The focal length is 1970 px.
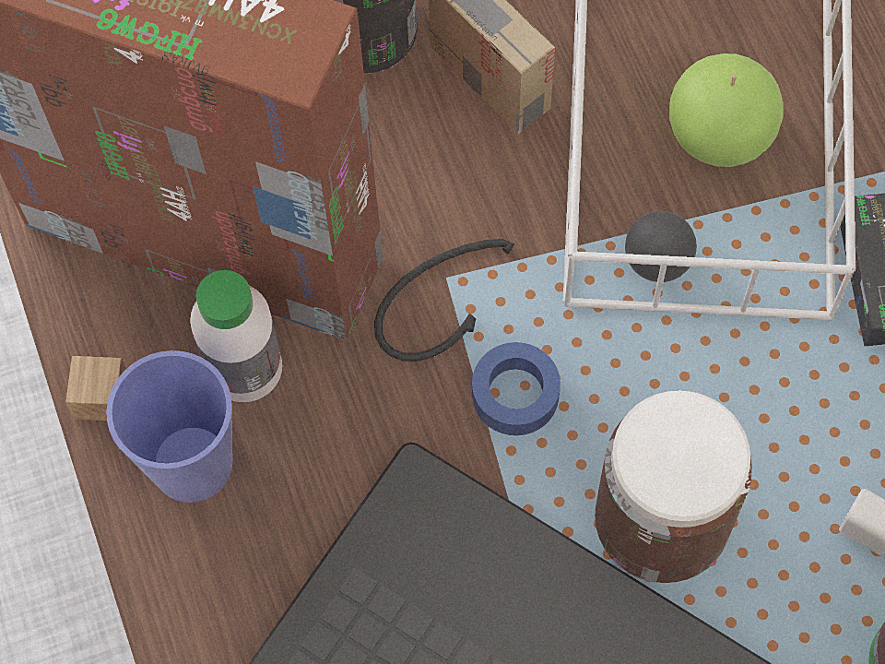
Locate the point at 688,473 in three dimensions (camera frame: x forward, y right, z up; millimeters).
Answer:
(1023, 128, -74)

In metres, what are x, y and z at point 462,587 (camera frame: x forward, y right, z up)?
(1.112, 0.011, -0.145)

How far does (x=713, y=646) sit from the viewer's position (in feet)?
3.598

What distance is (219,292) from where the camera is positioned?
42.42 inches

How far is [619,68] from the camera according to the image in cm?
125.1

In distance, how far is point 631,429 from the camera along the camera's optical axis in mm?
1033

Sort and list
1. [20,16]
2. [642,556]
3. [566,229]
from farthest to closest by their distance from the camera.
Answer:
[566,229] → [642,556] → [20,16]

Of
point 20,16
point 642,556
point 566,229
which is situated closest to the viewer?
point 20,16

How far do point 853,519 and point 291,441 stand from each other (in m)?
0.327

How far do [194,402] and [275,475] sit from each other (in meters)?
0.066

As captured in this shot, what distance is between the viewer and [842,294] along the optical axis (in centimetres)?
114.6

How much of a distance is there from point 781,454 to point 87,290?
1.406 ft

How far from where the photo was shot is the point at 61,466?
1.941m

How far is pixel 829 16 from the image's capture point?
1255 mm

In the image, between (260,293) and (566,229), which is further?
(566,229)

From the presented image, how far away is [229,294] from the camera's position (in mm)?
1077

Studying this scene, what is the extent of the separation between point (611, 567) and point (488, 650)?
0.279 feet

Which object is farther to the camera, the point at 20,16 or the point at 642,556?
the point at 642,556

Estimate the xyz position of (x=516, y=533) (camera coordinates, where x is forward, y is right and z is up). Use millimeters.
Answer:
(1123, 42, -115)

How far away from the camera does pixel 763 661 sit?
109.3cm

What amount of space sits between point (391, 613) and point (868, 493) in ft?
0.911

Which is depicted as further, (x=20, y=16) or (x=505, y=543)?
(x=505, y=543)

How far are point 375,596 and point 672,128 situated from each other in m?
0.339
